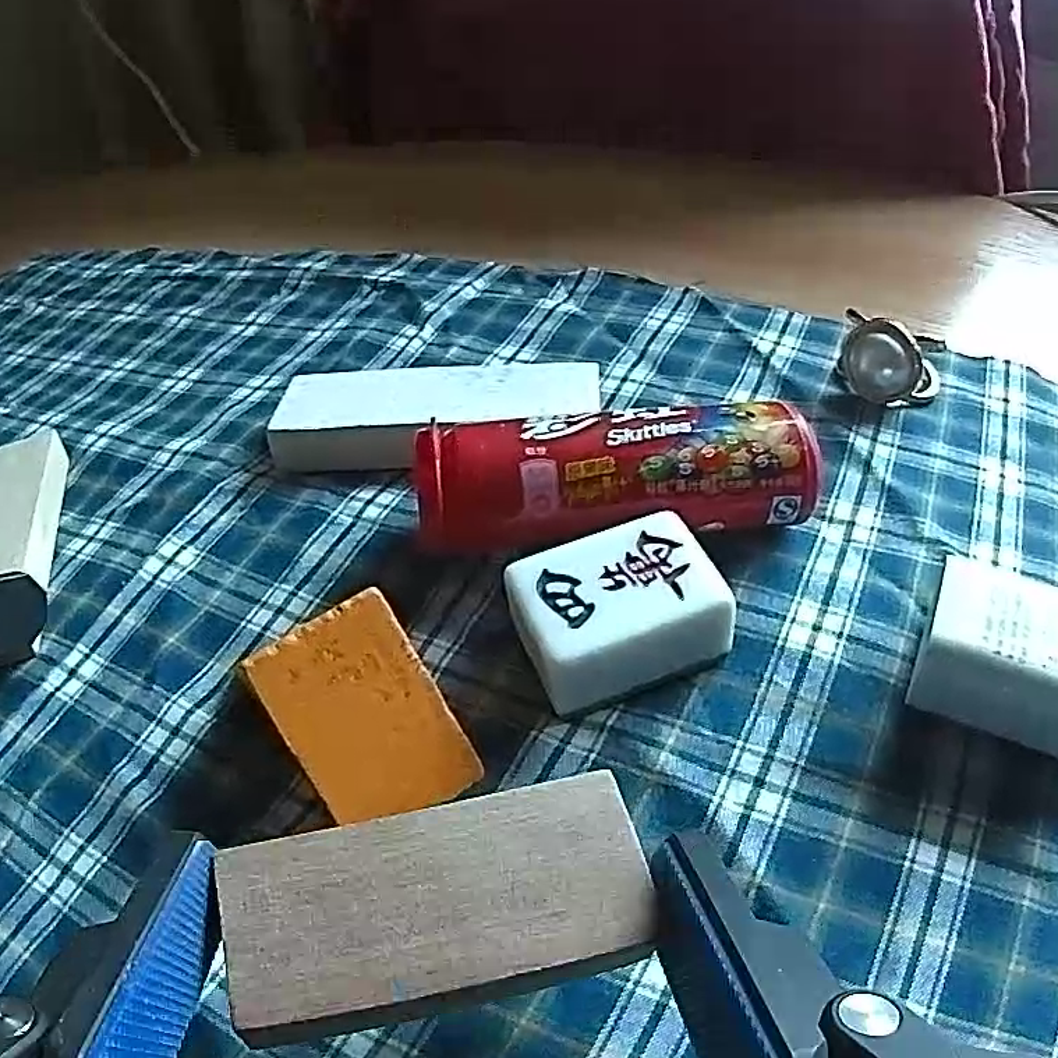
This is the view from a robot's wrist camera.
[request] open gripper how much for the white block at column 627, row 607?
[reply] about 4.1 centimetres
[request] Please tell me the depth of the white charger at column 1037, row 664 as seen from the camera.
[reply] about 13.1 centimetres
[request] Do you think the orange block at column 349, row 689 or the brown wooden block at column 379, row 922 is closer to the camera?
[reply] the brown wooden block
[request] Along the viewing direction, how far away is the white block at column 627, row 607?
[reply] about 16.1 centimetres
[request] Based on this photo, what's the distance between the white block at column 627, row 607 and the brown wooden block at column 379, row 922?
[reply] about 8.0 centimetres
